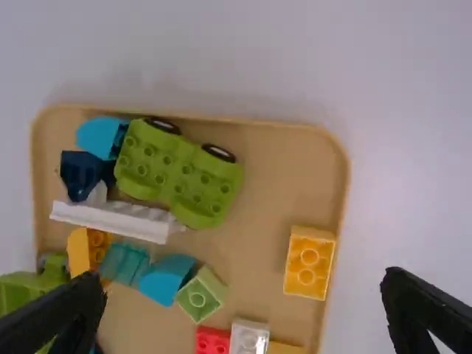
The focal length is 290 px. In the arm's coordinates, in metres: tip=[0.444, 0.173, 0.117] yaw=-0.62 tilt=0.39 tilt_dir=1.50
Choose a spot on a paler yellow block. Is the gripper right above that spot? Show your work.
Paler yellow block: at (87, 243)
Where the gripper would land: (279, 201)
Offset right in the image: about -0.154 m
Offset up in the image: about -0.034 m
Image right, in the arm's axes = (cos(yaw), sin(yaw)) = (cos(-0.62), sin(-0.62)) = (0.814, -0.581)
Image up, in the arm's axes = (-sin(yaw), cos(yaw)) = (0.581, 0.814)
Move = offset right * image right + offset up * image up = -0.154 * (0.814, -0.581) + (-0.034) * (0.581, 0.814) = (-0.145, 0.062) m
Target = tip + move = (0.444, 0.173) + (-0.145, 0.062) = (0.299, 0.235) m
Distance to move = sqrt((-0.145)^2 + 0.062^2) = 0.158 m
Lined up (within 0.02 m)? 0.158 >= 0.02, so no
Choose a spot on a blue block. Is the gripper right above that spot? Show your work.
Blue block: at (172, 271)
Where the gripper would land: (279, 201)
Offset right in the image: about -0.085 m
Offset up in the image: about -0.055 m
Image right, in the arm's axes = (cos(yaw), sin(yaw)) = (cos(-0.62), sin(-0.62)) = (0.814, -0.581)
Image up, in the arm's axes = (-sin(yaw), cos(yaw)) = (0.581, 0.814)
Move = offset right * image right + offset up * image up = -0.085 * (0.814, -0.581) + (-0.055) * (0.581, 0.814) = (-0.101, 0.005) m
Target = tip + move = (0.444, 0.173) + (-0.101, 0.005) = (0.343, 0.178) m
Distance to move = sqrt((-0.101)^2 + 0.005^2) = 0.101 m
Lined up (within 0.02 m)? 0.101 >= 0.02, so no
